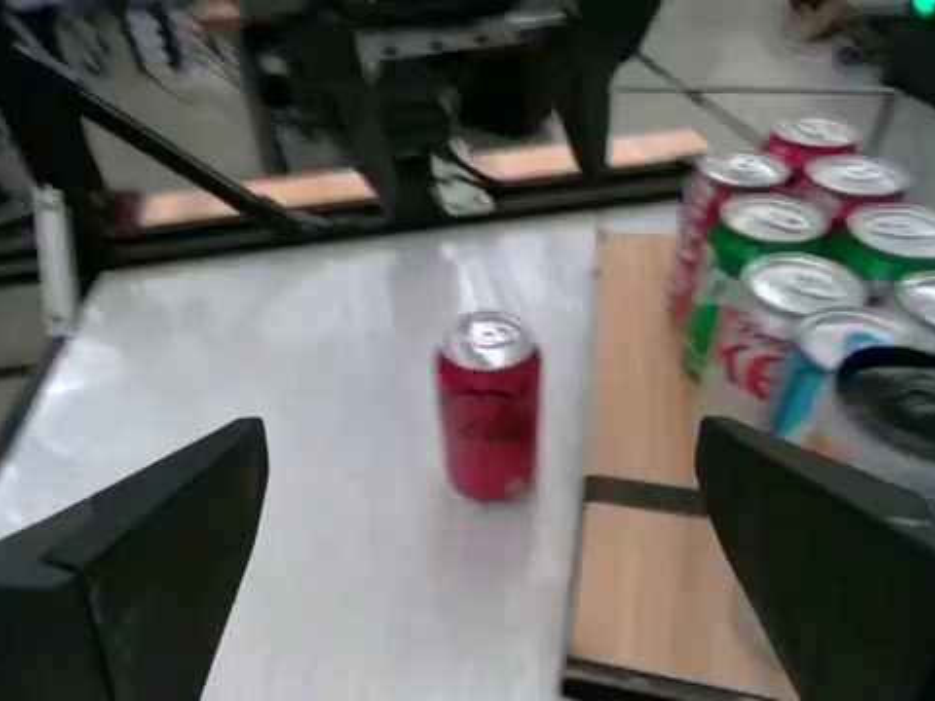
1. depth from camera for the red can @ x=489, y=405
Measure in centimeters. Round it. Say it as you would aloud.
thirty-seven centimetres
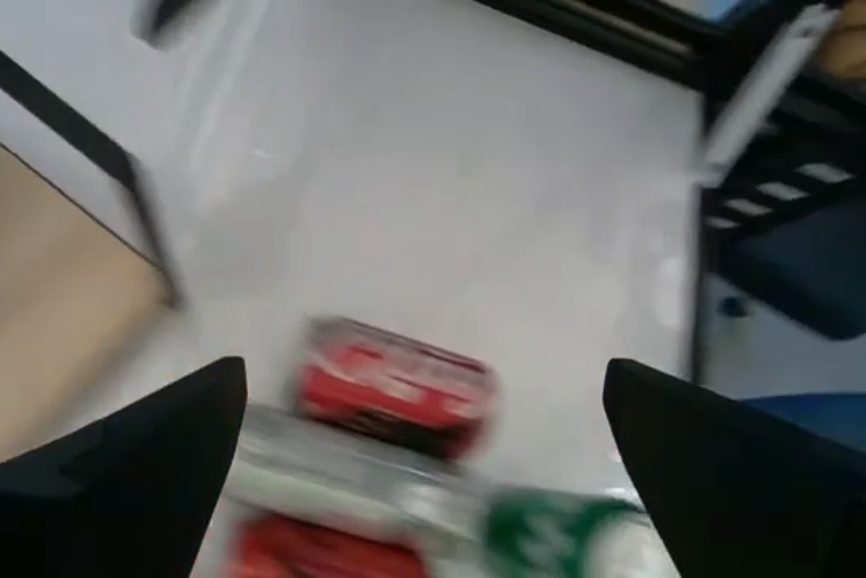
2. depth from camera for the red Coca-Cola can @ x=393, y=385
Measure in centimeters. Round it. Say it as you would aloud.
thirty centimetres
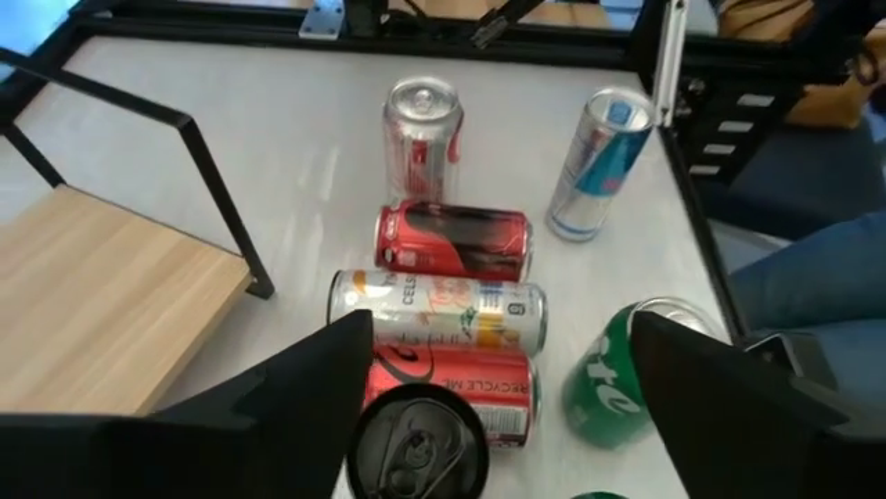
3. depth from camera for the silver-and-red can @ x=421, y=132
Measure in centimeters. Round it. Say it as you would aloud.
thirty-five centimetres
